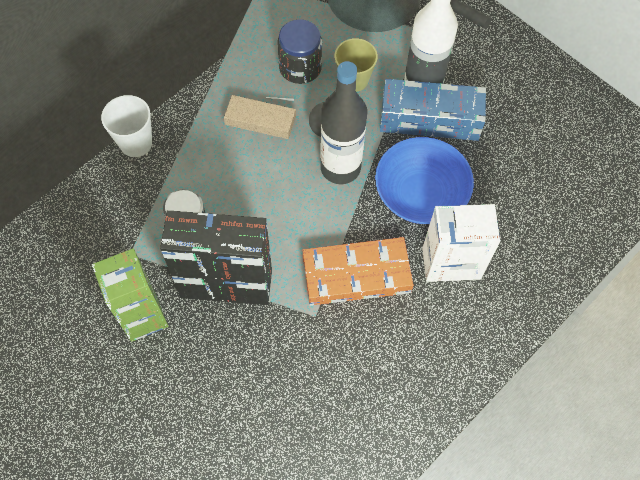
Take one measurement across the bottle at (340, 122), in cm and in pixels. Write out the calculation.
Real size ≈ 7.2 cm
Edges: (321, 122), (365, 123)
Size in the image = √((365 − 321)² + (123 − 122)²) = 44 px
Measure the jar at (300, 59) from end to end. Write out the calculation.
Real size ≈ 12.0 cm
Edges: (300, 19), (300, 83)
Size in the image = 83 − 19 = 64 px
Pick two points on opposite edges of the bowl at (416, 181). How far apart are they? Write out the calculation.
Real size ≈ 16.8 cm
Edges: (382, 199), (463, 157)
Size in the image = √((463 − 382)² + (199 − 157)²) = 91 px
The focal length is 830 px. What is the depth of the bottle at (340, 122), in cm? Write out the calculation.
Distance from the camera = focal length × real size ÷ size in the image = 830 × 7.2 ÷ 44 = 135.8 cm
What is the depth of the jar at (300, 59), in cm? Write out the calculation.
Distance from the camera = focal length × real size ÷ size in the image = 830 × 12.0 ÷ 64 = 155.6 cm
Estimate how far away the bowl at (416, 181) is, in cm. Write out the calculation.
Distance from the camera = focal length × real size ÷ size in the image = 830 × 16.8 ÷ 91 = 153.2 cm
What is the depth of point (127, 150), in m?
1.518
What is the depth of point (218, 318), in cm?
142.0
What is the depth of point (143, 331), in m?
1.383
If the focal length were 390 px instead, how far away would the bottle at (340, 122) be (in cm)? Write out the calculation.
Distance from the camera = focal length × real size ÷ size in the image = 390 × 7.2 ÷ 44 = 63.8 cm
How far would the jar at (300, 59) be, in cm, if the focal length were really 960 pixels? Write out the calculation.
Distance from the camera = focal length × real size ÷ size in the image = 960 × 12.0 ÷ 64 = 180.0 cm
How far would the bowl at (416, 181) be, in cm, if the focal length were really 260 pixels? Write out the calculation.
Distance from the camera = focal length × real size ÷ size in the image = 260 × 16.8 ÷ 91 = 48.0 cm
